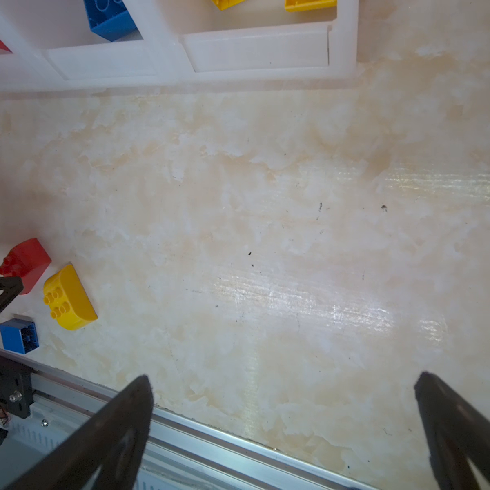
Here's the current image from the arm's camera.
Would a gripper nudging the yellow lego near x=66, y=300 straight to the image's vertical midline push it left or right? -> Right
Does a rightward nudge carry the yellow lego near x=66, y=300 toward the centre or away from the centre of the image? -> Toward the centre
